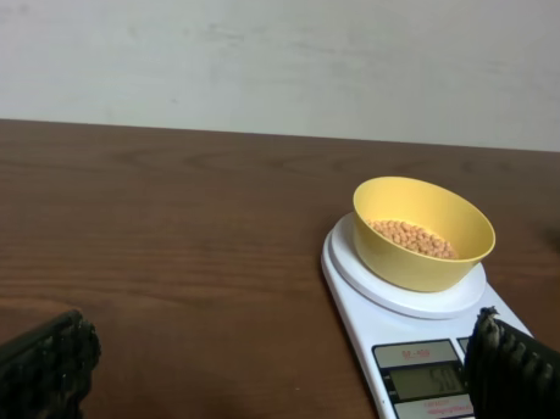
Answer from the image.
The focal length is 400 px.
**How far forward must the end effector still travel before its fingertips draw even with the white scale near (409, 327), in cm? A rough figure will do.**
Depth-wise, along the approach, the white scale near (409, 327) lies in front of the fingers by 16 centimetres.

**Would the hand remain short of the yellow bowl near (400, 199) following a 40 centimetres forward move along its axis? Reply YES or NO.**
NO

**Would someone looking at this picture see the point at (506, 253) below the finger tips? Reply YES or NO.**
NO.

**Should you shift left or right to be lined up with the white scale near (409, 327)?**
From the hand's current position, the white scale near (409, 327) is to the right.

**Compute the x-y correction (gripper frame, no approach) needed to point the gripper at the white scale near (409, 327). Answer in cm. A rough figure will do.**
The sideways and vertical offset from the gripper's axis to the white scale near (409, 327) is 9 centimetres right and 15 centimetres down.

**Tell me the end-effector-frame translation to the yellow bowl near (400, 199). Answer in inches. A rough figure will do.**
Using the gripper's own axes, the move from the fingertips to the yellow bowl near (400, 199) is 4 inches right, 4 inches down and 11 inches forward.

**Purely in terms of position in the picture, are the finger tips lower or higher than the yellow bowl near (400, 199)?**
The finger tips are lower in the picture.

